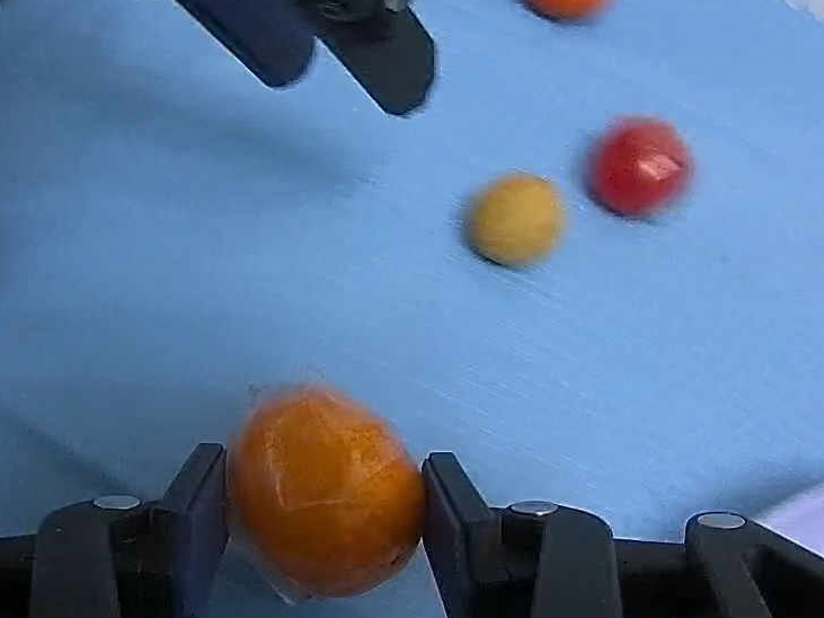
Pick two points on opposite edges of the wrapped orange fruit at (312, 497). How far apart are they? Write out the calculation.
Real size: about 3.0 cm
Edge pixels: (248, 541), (400, 440)
Apparent size = sqrt((400 - 248)^2 + (541 - 440)^2) = 182 px
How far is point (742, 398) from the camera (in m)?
0.210
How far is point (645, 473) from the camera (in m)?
0.196
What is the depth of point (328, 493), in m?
0.127
